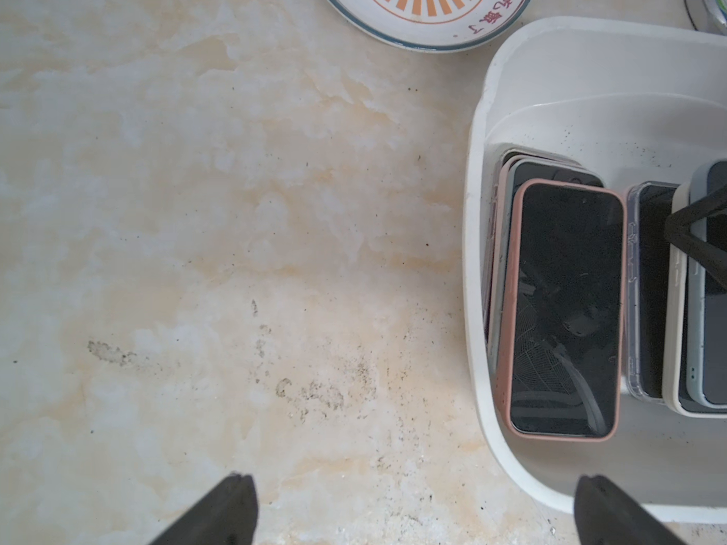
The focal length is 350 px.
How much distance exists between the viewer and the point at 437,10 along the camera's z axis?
0.949 ft

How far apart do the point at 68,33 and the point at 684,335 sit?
1.536 ft

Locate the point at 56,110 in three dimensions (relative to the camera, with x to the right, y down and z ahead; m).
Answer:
(-0.208, -0.103, 0.272)

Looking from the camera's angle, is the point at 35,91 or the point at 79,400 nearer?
the point at 79,400

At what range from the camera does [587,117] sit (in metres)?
0.27

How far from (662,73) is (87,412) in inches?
17.21

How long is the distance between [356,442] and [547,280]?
0.530ft

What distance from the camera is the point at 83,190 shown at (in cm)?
26.4

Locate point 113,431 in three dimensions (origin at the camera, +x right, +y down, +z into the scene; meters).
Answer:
(-0.158, 0.096, 0.238)

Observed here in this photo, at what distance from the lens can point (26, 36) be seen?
28.0cm

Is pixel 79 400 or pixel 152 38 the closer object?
pixel 79 400

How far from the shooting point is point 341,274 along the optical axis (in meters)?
0.26

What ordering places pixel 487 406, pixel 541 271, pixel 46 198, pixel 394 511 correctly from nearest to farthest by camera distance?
pixel 487 406, pixel 541 271, pixel 394 511, pixel 46 198

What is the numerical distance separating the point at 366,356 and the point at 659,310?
0.671ft

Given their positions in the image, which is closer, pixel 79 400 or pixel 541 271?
pixel 541 271

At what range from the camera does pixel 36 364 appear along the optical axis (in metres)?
0.24

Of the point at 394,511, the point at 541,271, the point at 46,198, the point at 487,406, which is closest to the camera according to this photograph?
the point at 487,406

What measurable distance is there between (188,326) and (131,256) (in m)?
0.06

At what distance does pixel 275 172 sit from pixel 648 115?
0.985 feet

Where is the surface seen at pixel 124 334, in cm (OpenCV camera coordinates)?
(-15.5, 3.9, 24.8)

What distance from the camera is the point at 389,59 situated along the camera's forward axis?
11.28 inches

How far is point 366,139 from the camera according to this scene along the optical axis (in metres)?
0.28

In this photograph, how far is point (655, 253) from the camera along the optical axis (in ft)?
0.72
